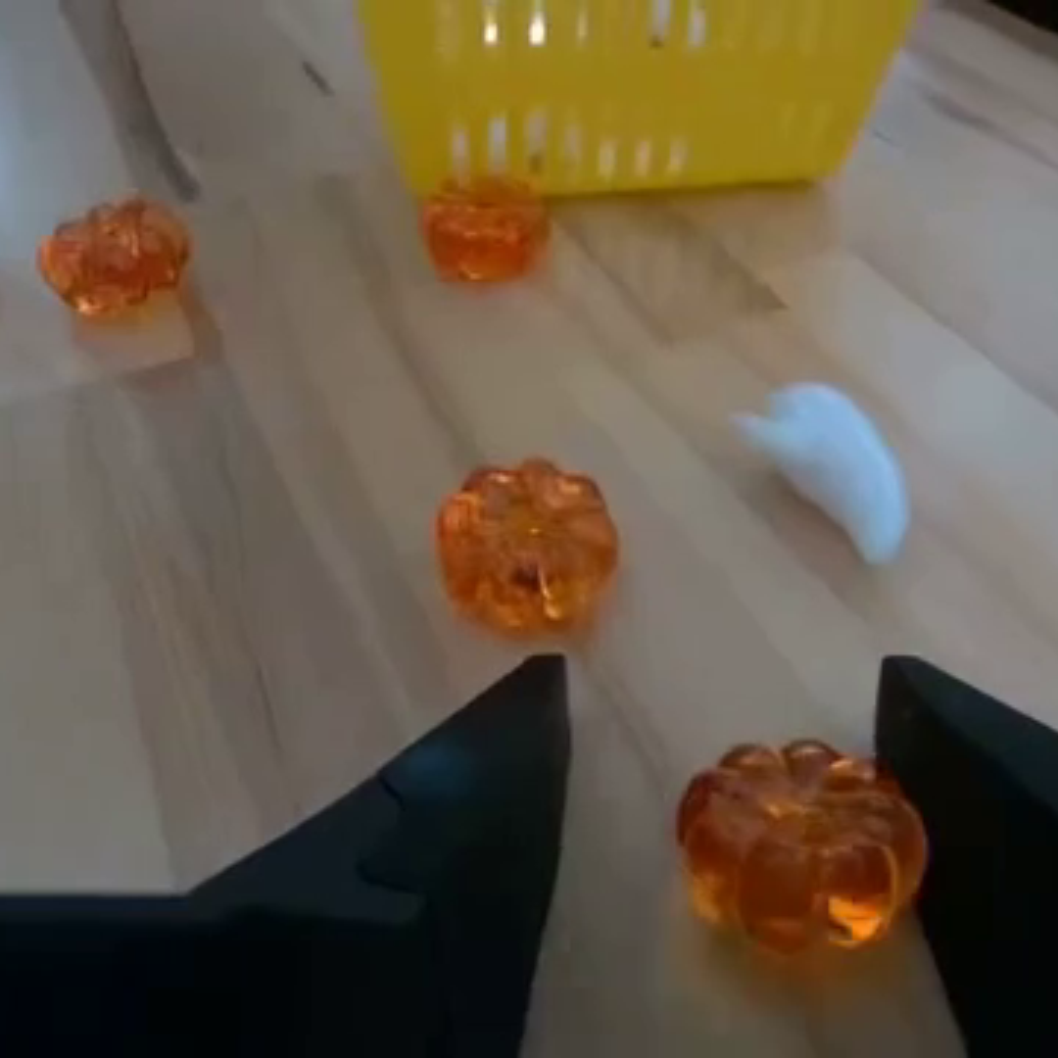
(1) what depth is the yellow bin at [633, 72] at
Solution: 17.9 centimeters
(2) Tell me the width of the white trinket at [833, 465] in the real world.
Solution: 1.4 centimeters
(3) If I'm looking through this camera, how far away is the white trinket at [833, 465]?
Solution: 13.1 centimeters
